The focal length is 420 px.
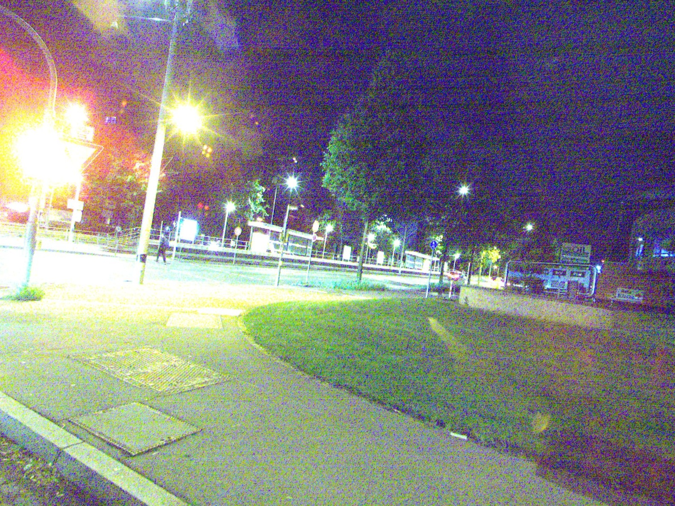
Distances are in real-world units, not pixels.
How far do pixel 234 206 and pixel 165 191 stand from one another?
446 inches

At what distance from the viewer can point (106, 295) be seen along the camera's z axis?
33.2 ft

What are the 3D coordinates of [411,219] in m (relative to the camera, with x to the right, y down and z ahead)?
(4.53, -1.97, 25.41)

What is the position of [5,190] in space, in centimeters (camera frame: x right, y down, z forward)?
(-3475, -626, 4490)

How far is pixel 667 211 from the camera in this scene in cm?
4597

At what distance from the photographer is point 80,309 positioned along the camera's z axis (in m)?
7.81

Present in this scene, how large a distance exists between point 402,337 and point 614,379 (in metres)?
2.75

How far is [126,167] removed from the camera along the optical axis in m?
46.3

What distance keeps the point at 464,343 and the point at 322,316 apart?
3146 mm

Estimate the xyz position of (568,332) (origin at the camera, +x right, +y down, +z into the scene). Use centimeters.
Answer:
(360, 119, 634)

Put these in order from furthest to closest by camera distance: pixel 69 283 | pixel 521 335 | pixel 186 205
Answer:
pixel 186 205, pixel 69 283, pixel 521 335

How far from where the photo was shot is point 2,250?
1911cm

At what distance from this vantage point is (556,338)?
6107 mm

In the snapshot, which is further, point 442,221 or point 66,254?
point 442,221

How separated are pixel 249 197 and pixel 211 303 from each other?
4989cm

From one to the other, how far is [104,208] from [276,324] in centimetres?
5259

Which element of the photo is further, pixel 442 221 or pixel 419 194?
pixel 442 221

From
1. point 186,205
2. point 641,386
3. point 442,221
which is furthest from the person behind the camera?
point 186,205

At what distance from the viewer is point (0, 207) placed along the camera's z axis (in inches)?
2020

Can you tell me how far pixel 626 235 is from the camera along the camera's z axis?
183 ft

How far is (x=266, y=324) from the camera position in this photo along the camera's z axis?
7857 mm

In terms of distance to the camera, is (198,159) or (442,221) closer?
(442,221)

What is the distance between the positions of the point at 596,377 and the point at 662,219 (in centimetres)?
5404
